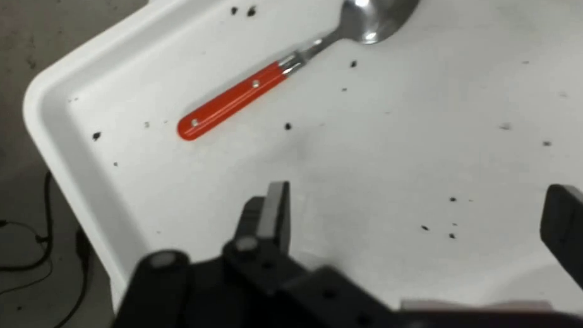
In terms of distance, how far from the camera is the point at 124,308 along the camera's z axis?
96 millimetres

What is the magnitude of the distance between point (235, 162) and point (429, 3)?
0.171m

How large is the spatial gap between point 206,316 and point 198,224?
0.238 m

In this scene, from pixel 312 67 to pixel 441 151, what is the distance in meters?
0.104

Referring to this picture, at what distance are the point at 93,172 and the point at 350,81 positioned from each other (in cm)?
20.0

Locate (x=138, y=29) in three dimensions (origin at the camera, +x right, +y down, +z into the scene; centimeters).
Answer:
(-10.1, -8.9, 31.3)

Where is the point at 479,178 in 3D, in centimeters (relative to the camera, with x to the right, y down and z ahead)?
(12.5, 1.0, 30.0)

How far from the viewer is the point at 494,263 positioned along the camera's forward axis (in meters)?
0.302

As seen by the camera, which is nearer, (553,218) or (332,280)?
(332,280)

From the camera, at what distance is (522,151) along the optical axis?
0.958ft

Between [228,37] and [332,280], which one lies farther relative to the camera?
[228,37]

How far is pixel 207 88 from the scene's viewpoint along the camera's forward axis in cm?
33.2

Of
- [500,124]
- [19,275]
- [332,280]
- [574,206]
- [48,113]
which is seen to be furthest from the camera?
[19,275]

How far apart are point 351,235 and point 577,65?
184 mm

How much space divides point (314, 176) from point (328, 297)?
23.3 centimetres

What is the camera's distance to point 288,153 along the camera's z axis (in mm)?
325

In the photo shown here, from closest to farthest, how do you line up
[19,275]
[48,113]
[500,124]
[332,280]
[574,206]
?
[332,280], [574,206], [500,124], [48,113], [19,275]

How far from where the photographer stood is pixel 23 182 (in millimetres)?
1330

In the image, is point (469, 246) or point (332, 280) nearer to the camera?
point (332, 280)

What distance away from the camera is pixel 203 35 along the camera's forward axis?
32.8 cm

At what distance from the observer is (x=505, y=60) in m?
0.288

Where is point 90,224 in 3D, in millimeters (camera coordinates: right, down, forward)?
(-141, 42, 340)

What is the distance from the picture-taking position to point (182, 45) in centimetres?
33.2
